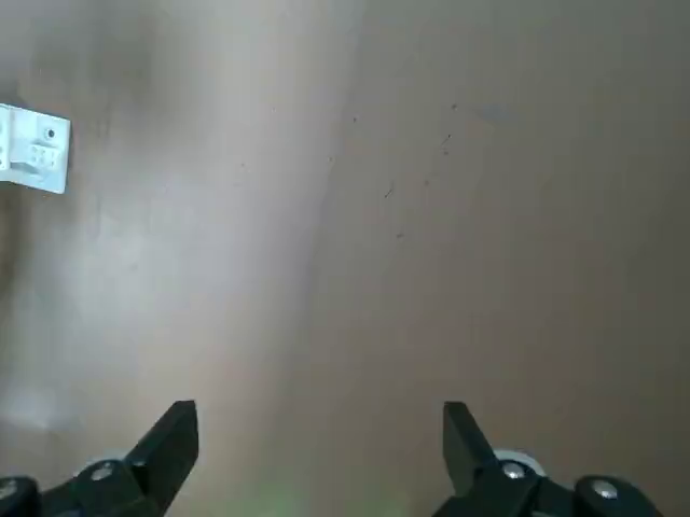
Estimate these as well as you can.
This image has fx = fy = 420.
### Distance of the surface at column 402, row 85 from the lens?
Approximately 51.0 cm.

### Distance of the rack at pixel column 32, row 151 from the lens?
Approximately 54.2 cm.

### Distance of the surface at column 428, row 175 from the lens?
Approximately 53.0 cm.

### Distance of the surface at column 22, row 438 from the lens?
Approximately 65.9 cm.

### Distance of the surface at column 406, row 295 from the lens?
Approximately 56.3 cm.

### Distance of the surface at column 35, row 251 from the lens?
Approximately 59.2 cm.

